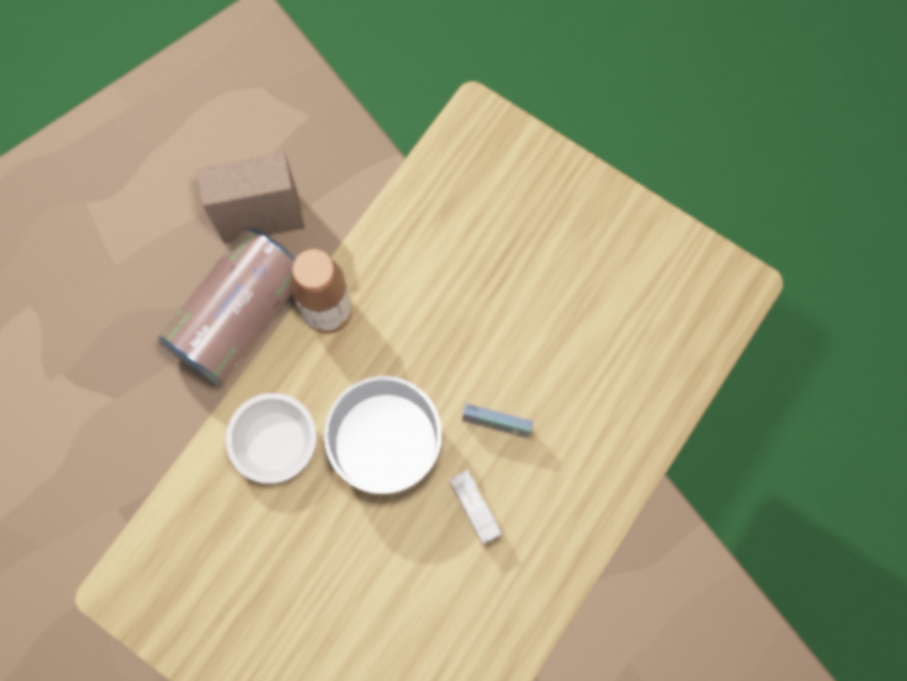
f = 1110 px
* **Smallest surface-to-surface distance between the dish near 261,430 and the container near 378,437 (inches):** 0.5
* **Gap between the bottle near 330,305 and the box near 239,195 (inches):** 2.2
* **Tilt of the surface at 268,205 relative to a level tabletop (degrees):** 90
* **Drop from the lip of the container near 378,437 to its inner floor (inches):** 2.1
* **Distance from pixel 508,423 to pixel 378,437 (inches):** 4.4
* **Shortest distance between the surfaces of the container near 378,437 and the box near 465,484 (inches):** 0.7
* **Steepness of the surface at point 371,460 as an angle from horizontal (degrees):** 0
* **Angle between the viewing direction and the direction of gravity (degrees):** 13
